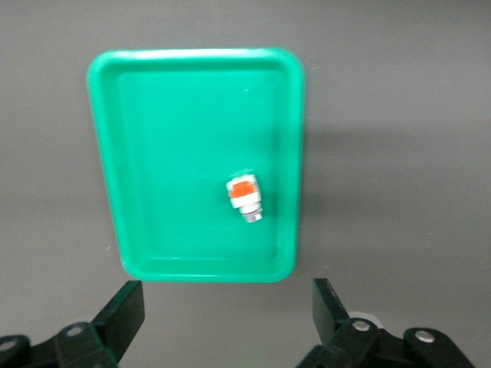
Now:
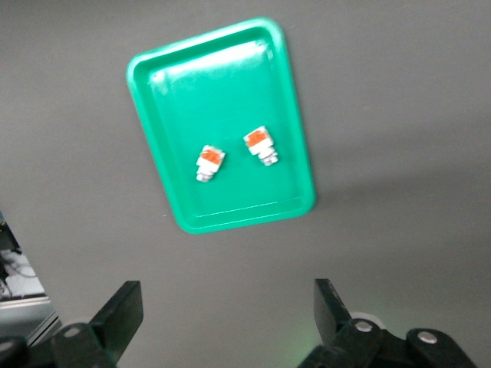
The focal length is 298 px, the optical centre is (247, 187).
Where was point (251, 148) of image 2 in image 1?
[234, 199]
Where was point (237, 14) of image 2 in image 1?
[251, 34]
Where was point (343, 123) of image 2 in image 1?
[344, 190]
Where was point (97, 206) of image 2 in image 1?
[18, 223]
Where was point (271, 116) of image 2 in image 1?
[264, 164]
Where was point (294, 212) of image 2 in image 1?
[267, 277]
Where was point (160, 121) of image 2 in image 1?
[124, 139]
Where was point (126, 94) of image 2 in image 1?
[84, 95]
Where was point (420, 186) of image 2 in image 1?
[406, 270]
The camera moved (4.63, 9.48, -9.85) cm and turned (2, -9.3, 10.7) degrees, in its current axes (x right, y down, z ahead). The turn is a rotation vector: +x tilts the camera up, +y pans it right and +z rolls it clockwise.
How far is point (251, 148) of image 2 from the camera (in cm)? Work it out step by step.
Match in image 1: (234, 199)
Lens distortion: small
With the camera's turn undone = (234, 199) rotated by (-2, 9.3, -10.7) degrees = (286, 207)
Parallax in y = 207 - 148 = 59 px
Pixels from centre = 207 - 187 = 20 px
Depth = (focal length * move down - pixels from centre * move ahead) / parallax = (298 * 9.48 - 20 * (-9.85)) / 59 = (2825.04 - (-197)) / 59 = 3022.04 / 59 = 51.2 cm
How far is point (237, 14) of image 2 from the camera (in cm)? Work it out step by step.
Match in image 1: (251, 34)
Lens distortion: small
With the camera's turn undone = (251, 34) rotated by (-2, 9.3, -10.7) degrees = (272, 43)
Parallax in x = 272 - 237 = 35 px
Pixels from centre = 272 - 247 = 25 px
Depth = (focal length * move right - pixels from centre * move ahead) / parallax = (298 * 4.63 - 25 * (-9.85)) / 35 = (1379.74 - (-246.25)) / 35 = 1625.99 / 35 = 46.5 cm
